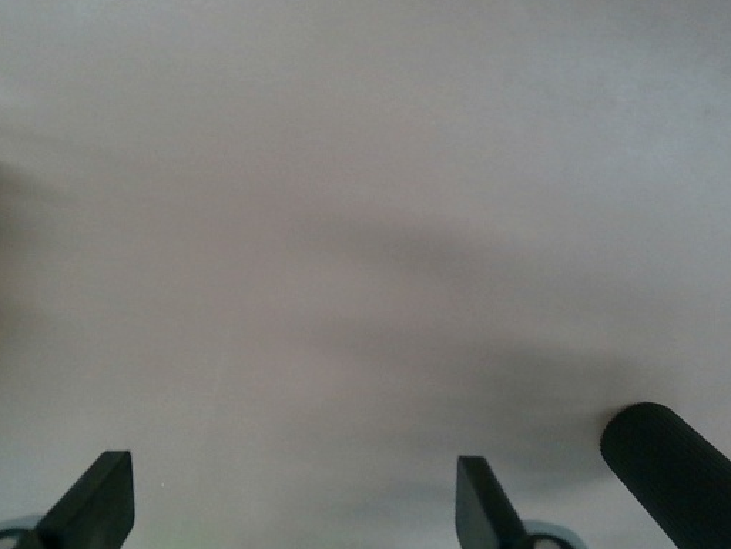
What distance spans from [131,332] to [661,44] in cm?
56.0

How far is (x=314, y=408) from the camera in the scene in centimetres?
58.1

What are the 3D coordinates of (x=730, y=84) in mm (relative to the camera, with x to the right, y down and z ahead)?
(340, -177, 526)

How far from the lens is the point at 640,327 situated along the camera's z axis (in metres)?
0.604

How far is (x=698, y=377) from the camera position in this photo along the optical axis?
0.637m

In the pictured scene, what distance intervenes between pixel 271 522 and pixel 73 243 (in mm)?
375

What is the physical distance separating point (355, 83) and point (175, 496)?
1.545 feet

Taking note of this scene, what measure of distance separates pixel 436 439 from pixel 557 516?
0.199 metres

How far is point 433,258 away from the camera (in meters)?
0.542

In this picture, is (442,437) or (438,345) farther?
(442,437)

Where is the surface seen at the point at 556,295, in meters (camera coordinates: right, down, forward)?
(0.195, 0.022, 0.576)

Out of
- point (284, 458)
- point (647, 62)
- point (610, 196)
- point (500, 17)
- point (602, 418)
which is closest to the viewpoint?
point (500, 17)

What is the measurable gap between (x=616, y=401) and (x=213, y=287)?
460 mm

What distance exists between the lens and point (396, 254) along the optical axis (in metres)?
0.536

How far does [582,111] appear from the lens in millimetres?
514

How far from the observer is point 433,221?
0.530 metres

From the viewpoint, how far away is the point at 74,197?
473 mm

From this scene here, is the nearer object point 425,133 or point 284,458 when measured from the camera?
point 425,133

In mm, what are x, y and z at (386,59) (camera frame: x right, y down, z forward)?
(18, -185, 473)

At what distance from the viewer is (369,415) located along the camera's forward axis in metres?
0.594

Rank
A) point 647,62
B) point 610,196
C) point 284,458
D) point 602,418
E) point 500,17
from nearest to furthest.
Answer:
point 500,17 < point 647,62 < point 610,196 < point 284,458 < point 602,418

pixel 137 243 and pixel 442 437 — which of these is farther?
pixel 442 437

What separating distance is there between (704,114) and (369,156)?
1.054 feet
